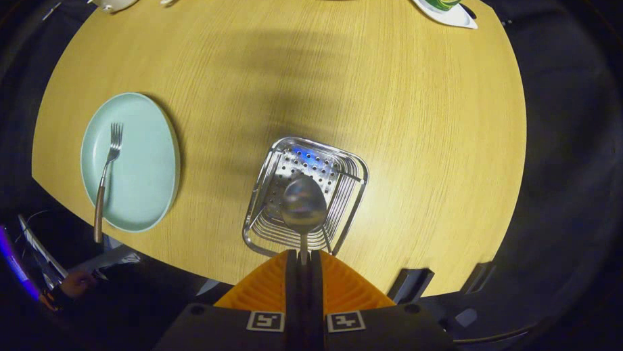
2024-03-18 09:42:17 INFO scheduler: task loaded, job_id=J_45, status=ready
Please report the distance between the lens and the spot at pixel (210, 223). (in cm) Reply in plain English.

25.5 cm, roughly.

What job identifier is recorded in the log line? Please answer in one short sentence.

The recorded job identifier is J_45.

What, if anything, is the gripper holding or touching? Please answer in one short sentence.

The gripper is holding a metal spoon by its handle.

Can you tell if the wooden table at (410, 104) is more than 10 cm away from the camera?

yes

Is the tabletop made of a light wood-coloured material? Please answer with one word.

Yes

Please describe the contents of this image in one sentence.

A gripper with orange fingers reaches over a wooden table bearing a metal wire basket, a spoon, and a pale plate with a fork resting on it.

